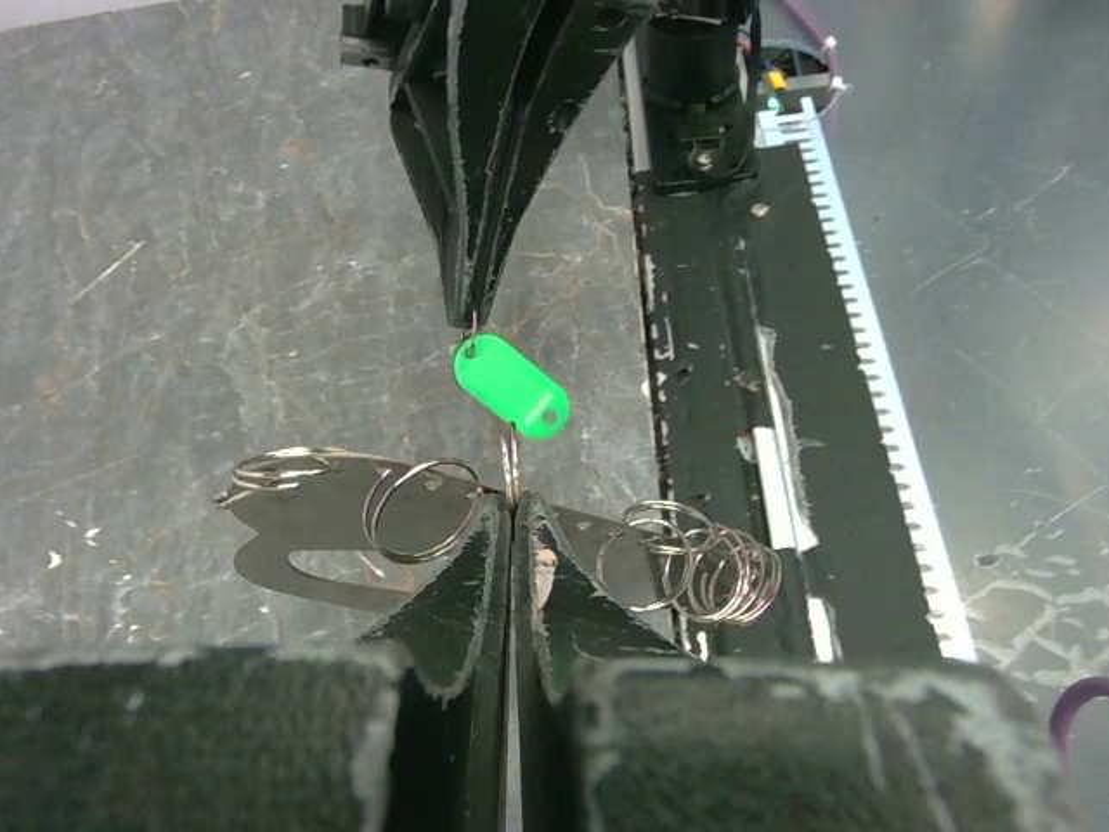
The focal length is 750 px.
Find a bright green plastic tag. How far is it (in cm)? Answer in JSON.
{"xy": [498, 377], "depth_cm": 26.4}
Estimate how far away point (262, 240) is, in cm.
54.6
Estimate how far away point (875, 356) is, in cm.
41.4
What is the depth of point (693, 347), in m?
0.44
